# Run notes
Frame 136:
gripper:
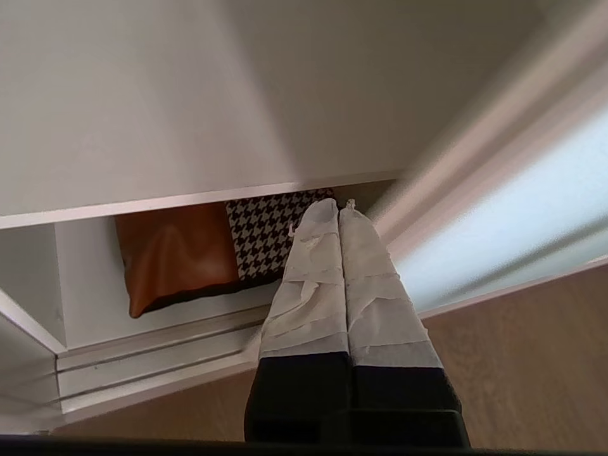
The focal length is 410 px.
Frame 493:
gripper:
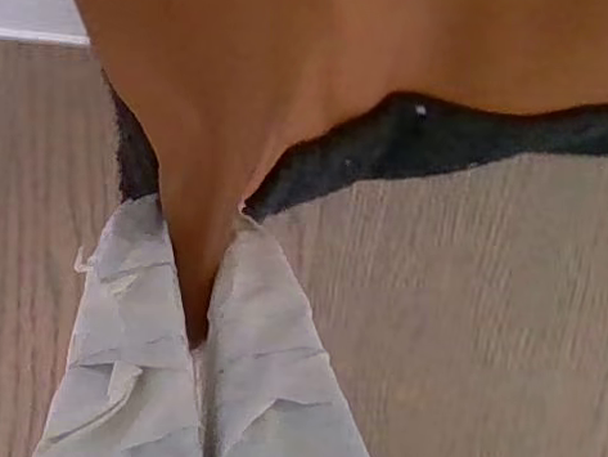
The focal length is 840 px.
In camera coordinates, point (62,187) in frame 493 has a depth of 0.312 metres.
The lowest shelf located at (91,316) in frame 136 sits 0.678 metres from the camera.
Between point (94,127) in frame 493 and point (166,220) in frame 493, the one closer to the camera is point (166,220) in frame 493.
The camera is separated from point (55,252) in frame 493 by 0.316 metres.
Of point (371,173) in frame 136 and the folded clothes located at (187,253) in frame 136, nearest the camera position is point (371,173) in frame 136.
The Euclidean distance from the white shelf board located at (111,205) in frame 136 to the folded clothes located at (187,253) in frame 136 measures 0.368 metres.
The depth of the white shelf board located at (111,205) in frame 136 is 0.304 metres.
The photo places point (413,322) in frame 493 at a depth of 0.388 metres.
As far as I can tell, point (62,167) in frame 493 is 0.310 metres from the camera.
